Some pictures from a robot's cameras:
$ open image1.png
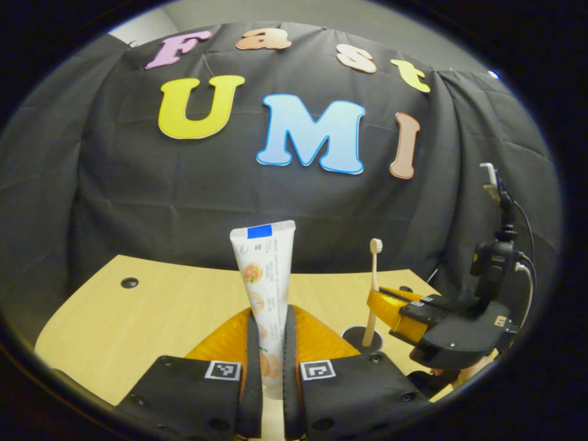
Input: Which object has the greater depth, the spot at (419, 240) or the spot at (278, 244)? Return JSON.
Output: {"value": "spot at (419, 240)"}
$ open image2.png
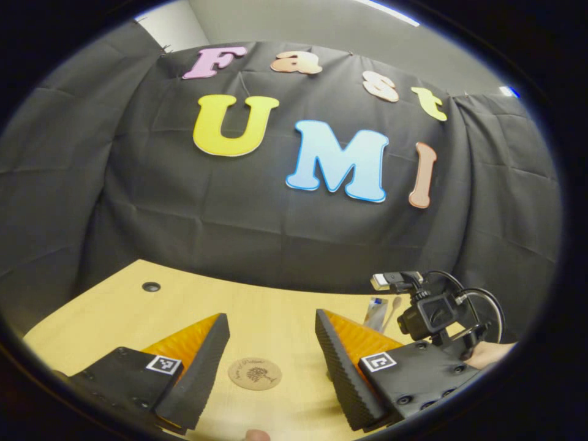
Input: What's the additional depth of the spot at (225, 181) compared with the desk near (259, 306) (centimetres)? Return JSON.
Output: {"value_cm": 22.1}
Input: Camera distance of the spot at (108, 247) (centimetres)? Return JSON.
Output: {"value_cm": 64.3}
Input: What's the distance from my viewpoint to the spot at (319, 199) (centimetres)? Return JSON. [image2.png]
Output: {"value_cm": 77.8}
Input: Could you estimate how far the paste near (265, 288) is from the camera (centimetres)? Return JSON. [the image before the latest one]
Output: {"value_cm": 9.8}
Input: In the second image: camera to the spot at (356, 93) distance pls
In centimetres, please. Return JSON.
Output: {"value_cm": 74.5}
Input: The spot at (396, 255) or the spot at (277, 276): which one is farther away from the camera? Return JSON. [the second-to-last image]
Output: {"value": "spot at (396, 255)"}
